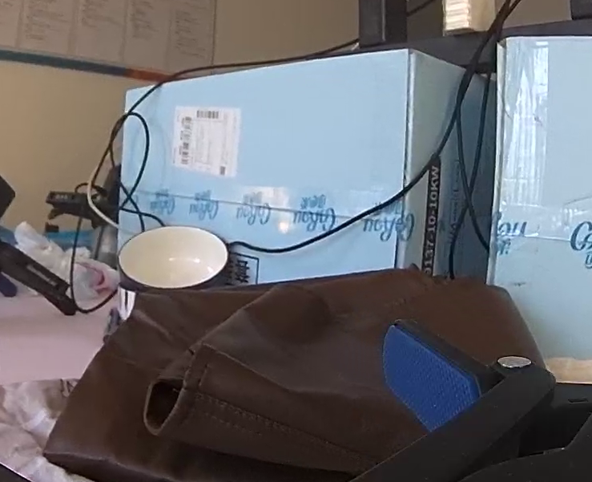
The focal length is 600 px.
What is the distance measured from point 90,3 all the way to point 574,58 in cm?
217.0

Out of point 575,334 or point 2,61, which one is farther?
point 2,61

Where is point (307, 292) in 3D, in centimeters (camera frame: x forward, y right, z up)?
(37.8, 0.7, -3.2)

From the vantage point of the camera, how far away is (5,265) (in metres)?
0.56

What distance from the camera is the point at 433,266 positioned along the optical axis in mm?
499

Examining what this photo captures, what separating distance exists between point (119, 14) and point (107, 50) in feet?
0.55

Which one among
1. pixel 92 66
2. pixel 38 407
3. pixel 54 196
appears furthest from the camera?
pixel 92 66

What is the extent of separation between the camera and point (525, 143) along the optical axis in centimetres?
39.4

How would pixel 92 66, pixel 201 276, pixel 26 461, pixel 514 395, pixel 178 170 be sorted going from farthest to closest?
pixel 92 66 > pixel 178 170 > pixel 201 276 > pixel 26 461 > pixel 514 395

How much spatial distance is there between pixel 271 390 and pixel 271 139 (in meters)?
0.38

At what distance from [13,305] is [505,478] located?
65.7cm

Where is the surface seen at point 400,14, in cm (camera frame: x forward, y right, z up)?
(60.7, 11.9, 23.9)

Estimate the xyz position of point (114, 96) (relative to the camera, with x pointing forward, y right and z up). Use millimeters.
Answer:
(2261, -717, 574)

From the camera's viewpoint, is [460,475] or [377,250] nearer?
[460,475]

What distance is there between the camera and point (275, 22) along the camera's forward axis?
113.45 inches

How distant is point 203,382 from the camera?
228 mm

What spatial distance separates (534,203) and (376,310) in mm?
133

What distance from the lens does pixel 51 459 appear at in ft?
0.83

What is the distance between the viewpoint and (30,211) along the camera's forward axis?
205.9 cm

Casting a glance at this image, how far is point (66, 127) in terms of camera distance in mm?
2125

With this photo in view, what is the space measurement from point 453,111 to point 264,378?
0.33 m

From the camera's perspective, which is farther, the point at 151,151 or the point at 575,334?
the point at 151,151

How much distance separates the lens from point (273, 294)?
36.5 centimetres
